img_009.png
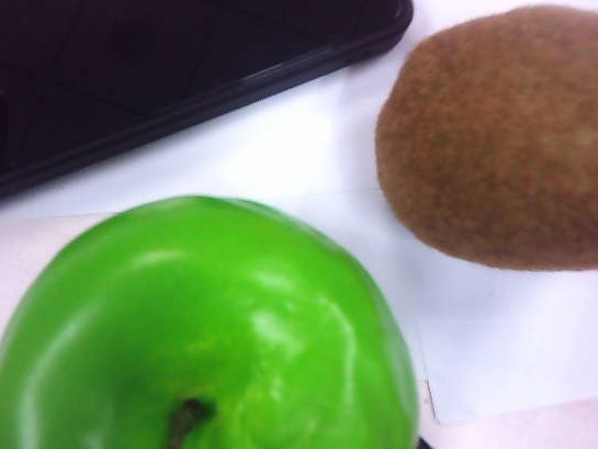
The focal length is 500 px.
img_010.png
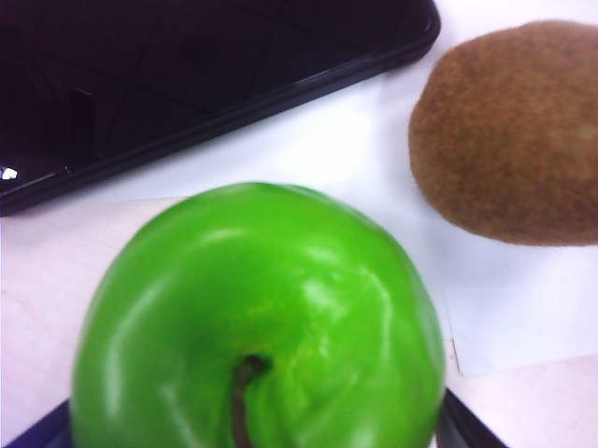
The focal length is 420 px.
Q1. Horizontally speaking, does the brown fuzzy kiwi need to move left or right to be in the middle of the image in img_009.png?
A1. Left.

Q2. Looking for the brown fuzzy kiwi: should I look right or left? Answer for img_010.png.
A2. Right.

